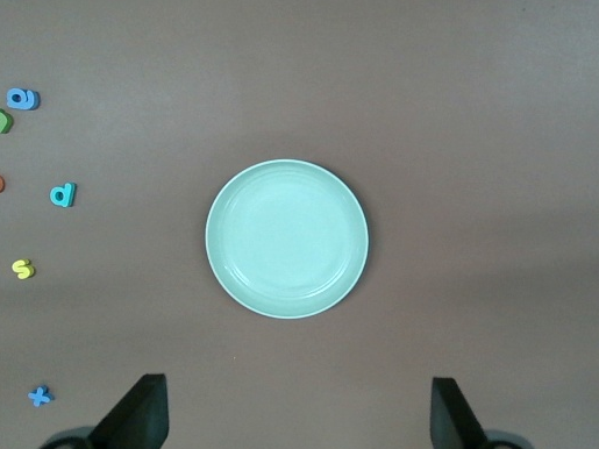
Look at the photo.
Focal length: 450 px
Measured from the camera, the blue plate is 57 cm away.
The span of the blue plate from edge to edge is 20 cm.
